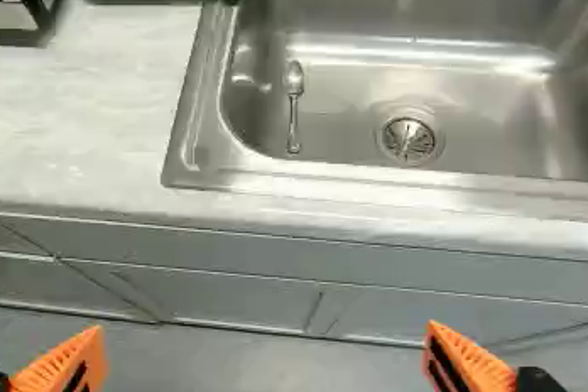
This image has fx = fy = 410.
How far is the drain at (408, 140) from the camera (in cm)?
63.6
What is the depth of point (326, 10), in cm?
65.4
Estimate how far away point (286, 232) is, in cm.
40.9
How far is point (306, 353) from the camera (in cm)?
107.4
